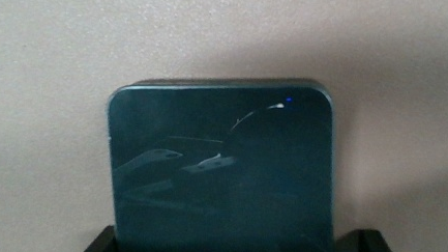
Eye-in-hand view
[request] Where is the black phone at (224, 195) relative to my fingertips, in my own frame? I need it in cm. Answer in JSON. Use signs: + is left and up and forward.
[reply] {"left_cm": 0.5, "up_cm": 3.1, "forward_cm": -3.3}
